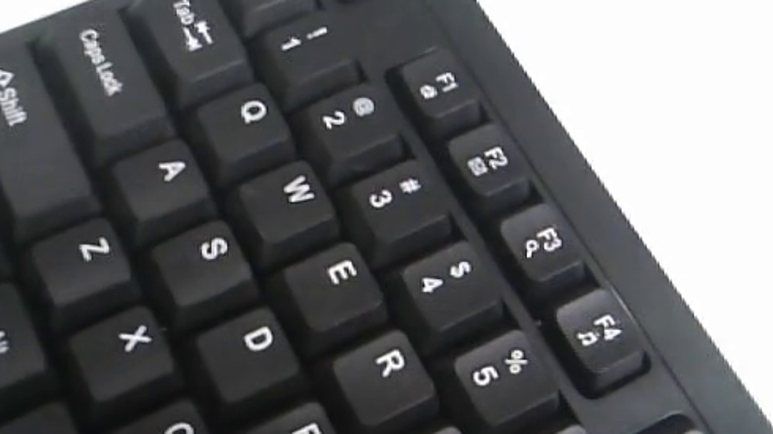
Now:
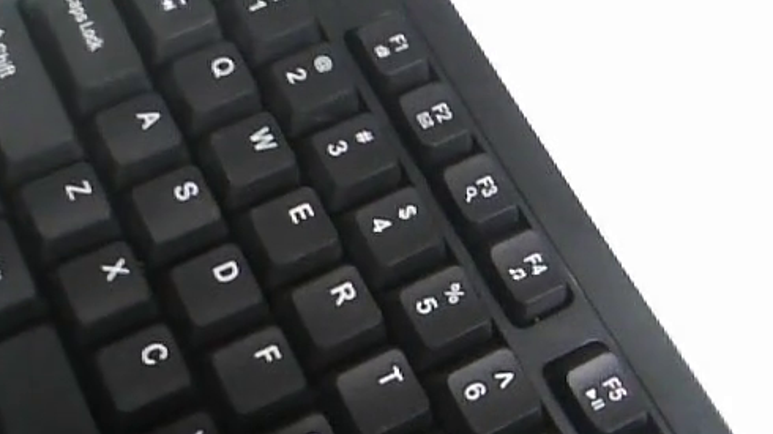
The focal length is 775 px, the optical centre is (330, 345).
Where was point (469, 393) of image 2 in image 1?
out of view
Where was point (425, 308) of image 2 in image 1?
[483, 379]
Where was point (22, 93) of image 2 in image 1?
[33, 142]
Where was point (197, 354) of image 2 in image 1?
[227, 433]
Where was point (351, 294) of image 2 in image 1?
[399, 363]
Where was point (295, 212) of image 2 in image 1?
[335, 271]
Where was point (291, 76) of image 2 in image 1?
[328, 120]
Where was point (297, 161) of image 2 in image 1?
[336, 214]
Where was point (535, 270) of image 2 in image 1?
[607, 334]
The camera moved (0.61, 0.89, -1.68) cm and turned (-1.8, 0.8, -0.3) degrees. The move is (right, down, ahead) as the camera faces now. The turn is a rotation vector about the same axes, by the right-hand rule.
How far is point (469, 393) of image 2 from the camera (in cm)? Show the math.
Same point in image 1: out of view, so can't triangulate
Estimated depth ≈ 14.5 cm
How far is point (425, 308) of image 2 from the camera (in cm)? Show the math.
Same point in image 1: (483, 379)
Lens distortion: small
Without the rotation = (483, 379) rotated by (1.8, -0.8, 0.3) degrees = (472, 355)
Shift in x = 472 - 425 = 47 px
Pixels from centre = 472 - 330 = 142 px
Depth = (focal length × move right - pixels from centre × move ahead) / shift = (775 × 0.61 - 142 × (-1.68)) / 47 = (472.75 - (-238.56)) / 47 = 711.31 / 47 = 15.1 cm
